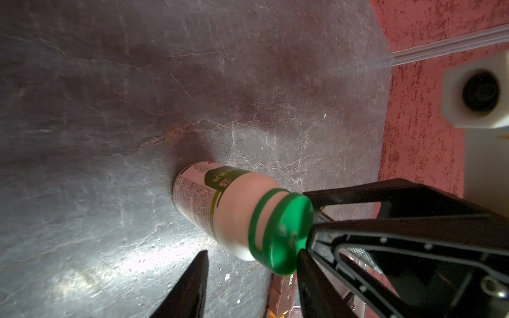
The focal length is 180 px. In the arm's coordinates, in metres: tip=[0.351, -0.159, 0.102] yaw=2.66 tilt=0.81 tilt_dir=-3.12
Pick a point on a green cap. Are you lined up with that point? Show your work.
Green cap: at (290, 220)
Going straight down, the gripper lands at: (248, 259)
Gap right in the image ≈ 0.012 m
Gap up in the image ≈ 0.023 m
Image right, in the arm's axes = (cos(yaw), sin(yaw)) = (cos(2.66), sin(2.66)) = (-0.886, 0.463)
Image up, in the arm's axes = (-sin(yaw), cos(yaw)) = (-0.463, -0.886)
Move = gap right × image right + gap up × image up = 0.012 × (-0.886, 0.463) + 0.023 × (-0.463, -0.886) = (-0.021, -0.015) m
Goal = tip + move = (0.351, -0.159) + (-0.021, -0.015) = (0.330, -0.174) m
Length of the move = √((-0.021)² + (-0.015)²) = 0.026 m
Lined up (within 0.02 m)? 0.026 ≥ 0.02, so no
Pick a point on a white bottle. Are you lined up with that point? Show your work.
White bottle: at (257, 217)
Going straight down, the gripper lands at: (248, 259)
Gap right in the image ≈ 0.002 m
Gap up in the image ≈ 0.022 m
Image right, in the arm's axes = (cos(yaw), sin(yaw)) = (cos(2.66), sin(2.66)) = (-0.886, 0.463)
Image up, in the arm's axes = (-sin(yaw), cos(yaw)) = (-0.463, -0.886)
Move = gap right × image right + gap up × image up = 0.002 × (-0.886, 0.463) + 0.022 × (-0.463, -0.886) = (-0.012, -0.019) m
Goal = tip + move = (0.351, -0.159) + (-0.012, -0.019) = (0.339, -0.178) m
Length of the move = √((-0.012)² + (-0.019)²) = 0.022 m
Lined up (within 0.02 m)? 0.022 ≥ 0.02, so no
